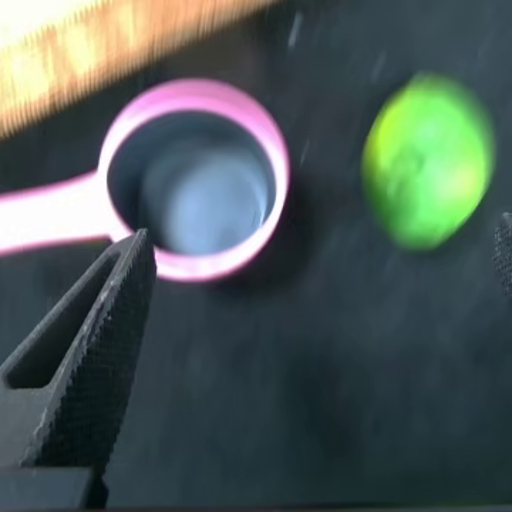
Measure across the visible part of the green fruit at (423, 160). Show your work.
Actual span ≈ 6.6 cm
Opposite edges: (373, 127), (480, 198)
Apparent span = sqrt((480 - 373)^2 + (198 - 127)^2) = 128 px
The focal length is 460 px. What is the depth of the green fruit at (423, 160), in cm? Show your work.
Distance = focal length * actual span / apparent span = 460 * 6.6 / 128 = 23.7 cm
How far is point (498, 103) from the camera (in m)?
0.295
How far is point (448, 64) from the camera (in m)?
0.295
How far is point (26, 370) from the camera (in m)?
0.079
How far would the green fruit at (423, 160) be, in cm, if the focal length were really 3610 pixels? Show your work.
Distance = focal length * actual span / apparent span = 3610 * 6.6 / 128 = 186.1 cm
